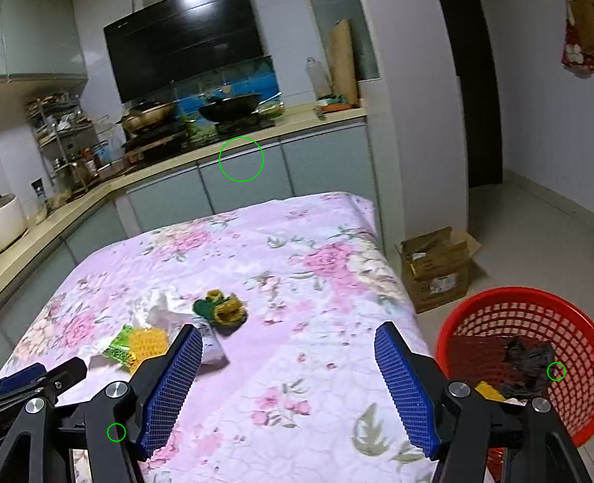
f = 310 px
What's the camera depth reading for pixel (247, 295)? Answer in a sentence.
The camera sees pixel (247, 295) at a depth of 38.3cm.
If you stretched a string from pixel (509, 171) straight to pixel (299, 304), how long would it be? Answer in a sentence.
distance from pixel (509, 171) to pixel (299, 304) is roughly 249.0cm
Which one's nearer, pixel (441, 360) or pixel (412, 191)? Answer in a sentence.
Weighing pixel (441, 360) against pixel (412, 191) for camera distance, the nearer is pixel (441, 360).
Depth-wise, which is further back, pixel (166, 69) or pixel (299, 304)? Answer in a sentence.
Ranking pixel (166, 69) and pixel (299, 304) by depth, the farther comes out as pixel (166, 69).
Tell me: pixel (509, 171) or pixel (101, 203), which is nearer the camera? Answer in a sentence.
Of pixel (509, 171) and pixel (101, 203), the lower depth value goes to pixel (101, 203).
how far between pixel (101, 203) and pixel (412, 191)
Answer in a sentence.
Taking depth into account, pixel (101, 203) and pixel (412, 191) are 127.9cm apart.
